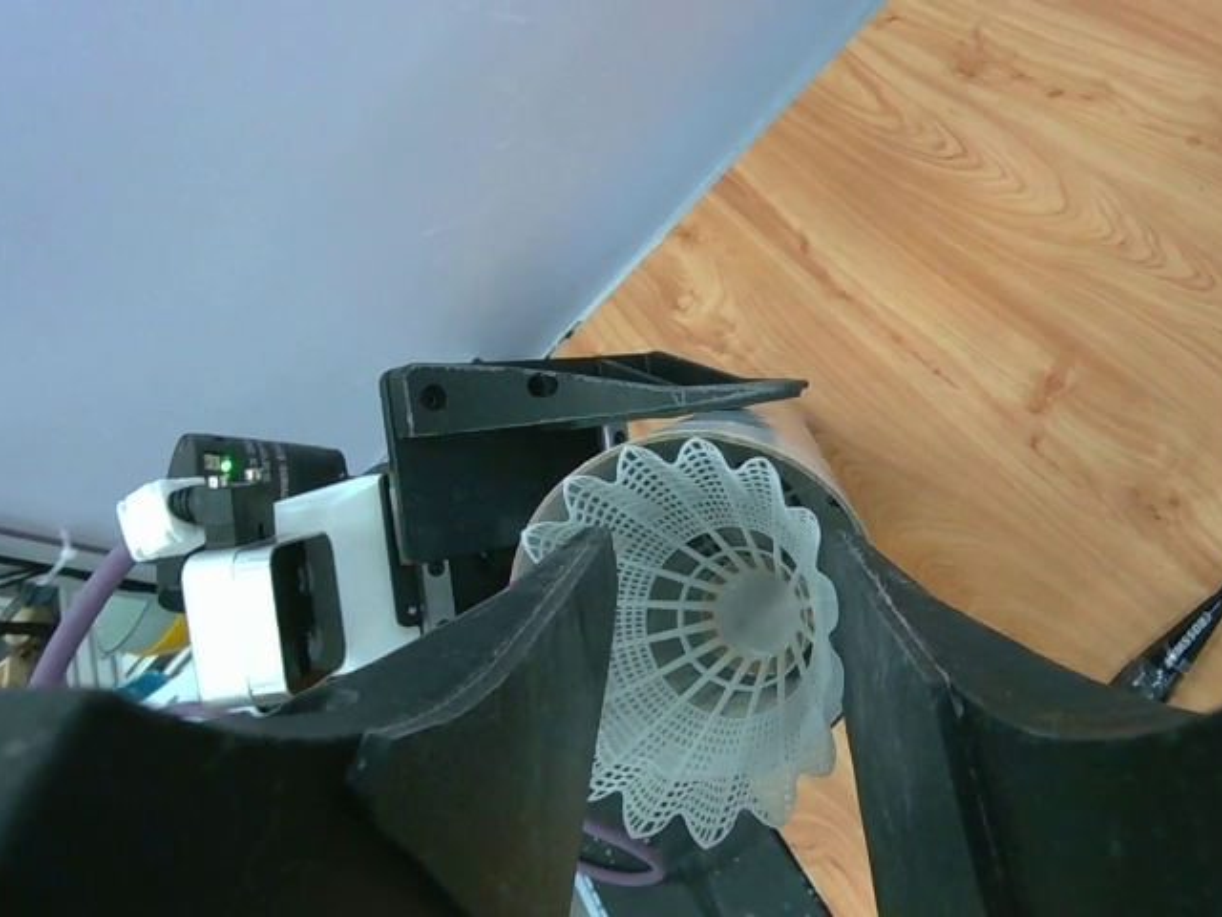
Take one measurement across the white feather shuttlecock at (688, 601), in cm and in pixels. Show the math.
True size ≈ 6.6 cm
Endpoints: (646, 450), (746, 809)
Apparent size = √((746 - 646)² + (809 - 450)²) = 373 px
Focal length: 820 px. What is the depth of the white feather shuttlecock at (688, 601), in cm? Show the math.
Depth = focal length × true size / apparent size = 820 × 6.6 / 373 = 14.5 cm
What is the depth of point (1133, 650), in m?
0.41
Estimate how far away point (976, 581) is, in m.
0.46
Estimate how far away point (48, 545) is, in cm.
60.5
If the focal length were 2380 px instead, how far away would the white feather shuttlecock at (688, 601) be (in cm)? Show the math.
Depth = focal length × true size / apparent size = 2380 × 6.6 / 373 = 42.1 cm
